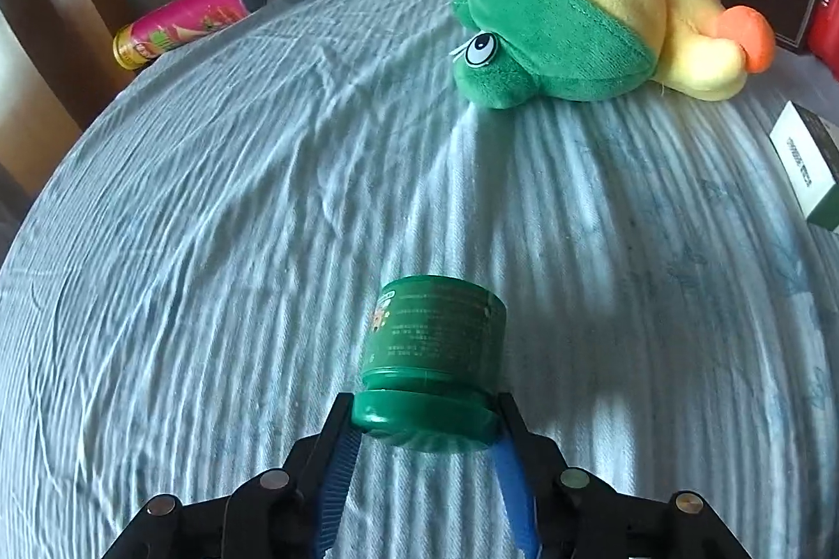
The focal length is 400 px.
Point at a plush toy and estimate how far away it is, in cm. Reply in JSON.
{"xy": [573, 19], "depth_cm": 12.7}
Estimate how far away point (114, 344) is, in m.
0.153
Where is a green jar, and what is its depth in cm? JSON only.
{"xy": [434, 339], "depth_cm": 9.3}
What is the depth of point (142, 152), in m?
0.228
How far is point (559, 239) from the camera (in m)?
0.149
